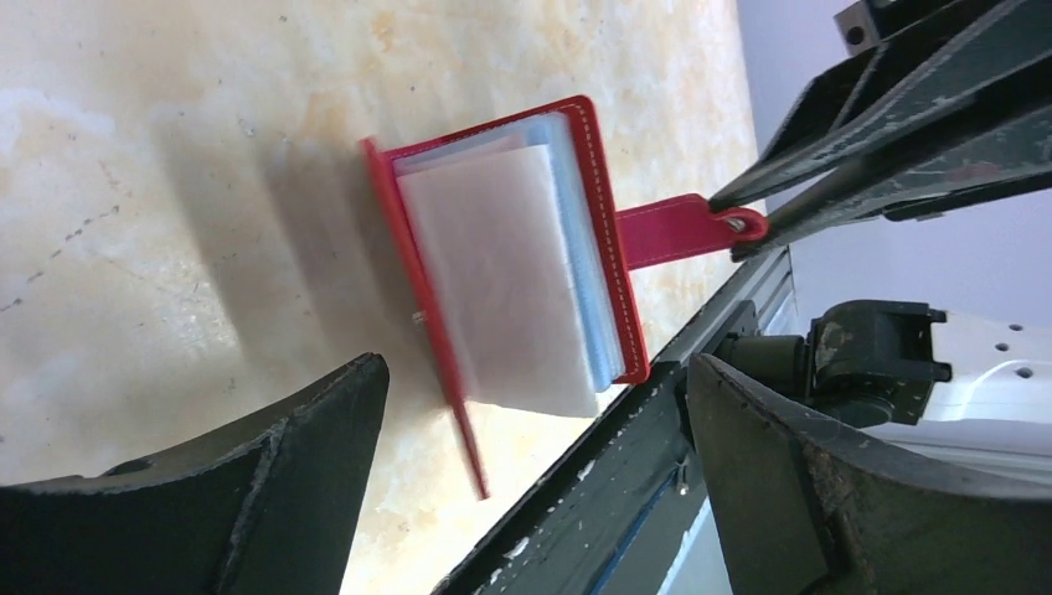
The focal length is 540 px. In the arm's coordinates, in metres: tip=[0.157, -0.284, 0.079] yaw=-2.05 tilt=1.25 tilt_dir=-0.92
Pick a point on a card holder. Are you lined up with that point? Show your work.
Card holder: at (520, 247)
Spot straight below the gripper: (381, 371)
Gap right in the image ≈ 0.000 m
Gap up in the image ≈ 0.035 m
Image right, in the arm's axes = (cos(yaw), sin(yaw)) = (cos(-2.05), sin(-2.05)) = (-0.461, -0.887)
Image up, in the arm's axes = (-sin(yaw), cos(yaw)) = (0.887, -0.461)
Move = gap right × image right + gap up × image up = 0.000 × (-0.461, -0.887) + 0.035 × (0.887, -0.461) = (0.031, -0.016) m
New position = tip + move = (0.157, -0.284) + (0.031, -0.016) = (0.188, -0.300) m
Distance to move = √(0.031² + (-0.016)²) = 0.035 m
Lined up (within 0.02 m)? 0.035 ≥ 0.02, so no
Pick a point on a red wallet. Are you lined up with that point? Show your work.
Red wallet: at (670, 229)
Spot straight below the gripper: (381, 371)
Gap right in the image ≈ 0.027 m
Gap up in the image ≈ 0.040 m
Image right, in the arm's axes = (cos(yaw), sin(yaw)) = (cos(-2.05), sin(-2.05)) = (-0.461, -0.887)
Image up, in the arm's axes = (-sin(yaw), cos(yaw)) = (0.887, -0.461)
Move = gap right × image right + gap up × image up = 0.027 × (-0.461, -0.887) + 0.040 × (0.887, -0.461) = (0.023, -0.042) m
New position = tip + move = (0.157, -0.284) + (0.023, -0.042) = (0.180, -0.326) m
Distance to move = √(0.023² + (-0.042)²) = 0.048 m
Lined up (within 0.02 m)? 0.048 ≥ 0.02, so no
